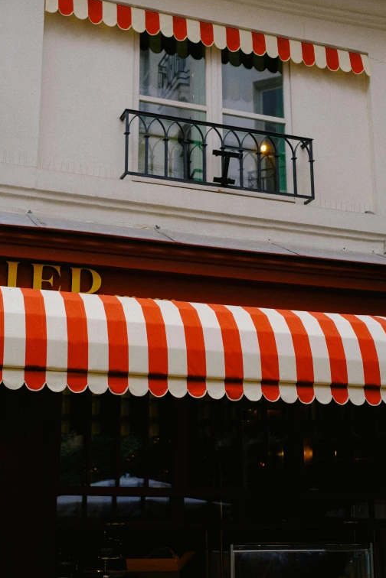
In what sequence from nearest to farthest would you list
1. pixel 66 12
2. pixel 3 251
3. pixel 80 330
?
pixel 80 330 < pixel 3 251 < pixel 66 12

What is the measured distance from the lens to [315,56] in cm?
936

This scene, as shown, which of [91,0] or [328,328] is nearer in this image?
[328,328]

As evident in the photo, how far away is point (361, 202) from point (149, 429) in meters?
3.87

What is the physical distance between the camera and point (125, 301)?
20.3 feet

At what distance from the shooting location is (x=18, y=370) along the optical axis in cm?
545

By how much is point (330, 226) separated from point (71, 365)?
172 inches

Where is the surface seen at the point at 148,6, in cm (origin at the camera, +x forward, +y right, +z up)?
(880, -52, 335)

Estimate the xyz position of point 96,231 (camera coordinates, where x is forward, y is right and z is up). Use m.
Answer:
(7.29, -0.95, 0.57)

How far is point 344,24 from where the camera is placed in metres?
9.69

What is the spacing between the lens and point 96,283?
7.14 m

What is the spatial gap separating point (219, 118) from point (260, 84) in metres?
0.87

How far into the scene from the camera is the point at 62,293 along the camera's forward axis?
6185 mm

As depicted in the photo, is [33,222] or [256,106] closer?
[33,222]

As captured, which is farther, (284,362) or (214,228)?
(214,228)

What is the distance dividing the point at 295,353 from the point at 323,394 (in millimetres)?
422

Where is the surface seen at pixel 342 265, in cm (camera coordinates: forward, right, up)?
(781, 158, 25)

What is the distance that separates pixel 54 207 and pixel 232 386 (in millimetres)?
3072

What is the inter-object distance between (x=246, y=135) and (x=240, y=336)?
3.69m

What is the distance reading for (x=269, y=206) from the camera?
8.68 m

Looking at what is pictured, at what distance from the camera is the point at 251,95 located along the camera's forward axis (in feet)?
30.5

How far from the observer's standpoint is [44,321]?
221 inches

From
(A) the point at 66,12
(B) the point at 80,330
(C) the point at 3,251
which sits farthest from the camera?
(A) the point at 66,12
